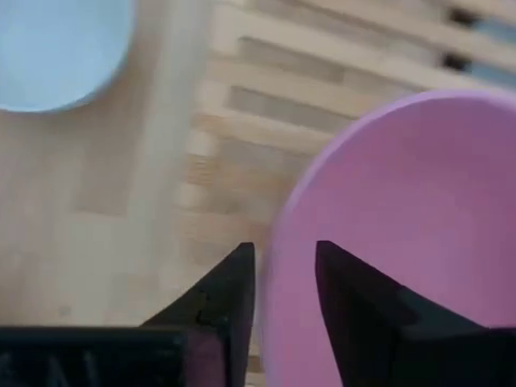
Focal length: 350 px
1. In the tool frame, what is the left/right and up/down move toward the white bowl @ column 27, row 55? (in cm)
Left: 19.9 cm, up: 6.5 cm.
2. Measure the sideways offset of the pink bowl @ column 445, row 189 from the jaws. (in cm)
Right: 7.5 cm.
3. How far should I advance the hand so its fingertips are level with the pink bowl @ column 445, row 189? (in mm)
48 mm.
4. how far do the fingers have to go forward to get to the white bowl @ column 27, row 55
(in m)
0.217 m.
